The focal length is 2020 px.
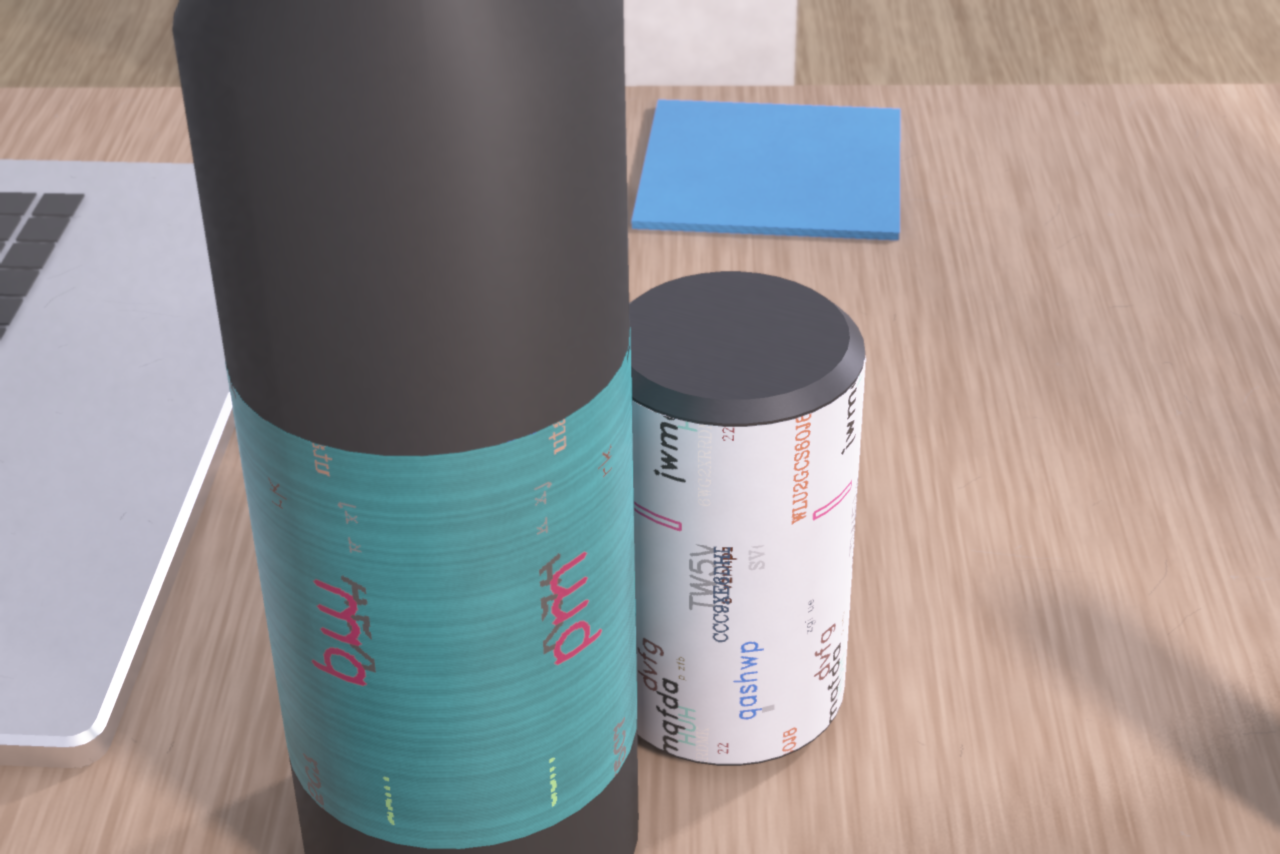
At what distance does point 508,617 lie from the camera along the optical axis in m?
0.435

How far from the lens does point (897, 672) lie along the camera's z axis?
0.578 metres

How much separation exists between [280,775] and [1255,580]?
29.4 centimetres

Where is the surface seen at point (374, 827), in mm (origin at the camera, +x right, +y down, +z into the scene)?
(-62, 94, 474)

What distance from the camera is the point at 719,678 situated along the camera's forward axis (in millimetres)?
524

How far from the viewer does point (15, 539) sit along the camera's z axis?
24.12 inches

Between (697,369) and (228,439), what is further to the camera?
(228,439)

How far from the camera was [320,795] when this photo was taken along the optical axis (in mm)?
481

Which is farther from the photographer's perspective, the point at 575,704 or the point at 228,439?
the point at 228,439

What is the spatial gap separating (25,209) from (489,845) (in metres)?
0.403

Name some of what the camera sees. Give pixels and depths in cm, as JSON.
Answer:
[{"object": "can", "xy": [742, 512], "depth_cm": 49.2}]

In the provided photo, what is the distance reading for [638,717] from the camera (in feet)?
1.798

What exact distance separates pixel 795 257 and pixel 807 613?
26.9cm

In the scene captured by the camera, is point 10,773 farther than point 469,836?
Yes

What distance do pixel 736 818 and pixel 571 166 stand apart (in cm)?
21.7

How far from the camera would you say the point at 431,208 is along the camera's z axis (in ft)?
1.223

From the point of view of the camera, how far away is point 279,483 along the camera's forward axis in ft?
1.392

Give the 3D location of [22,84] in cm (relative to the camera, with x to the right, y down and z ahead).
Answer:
(-76.9, -42.7, 251.3)
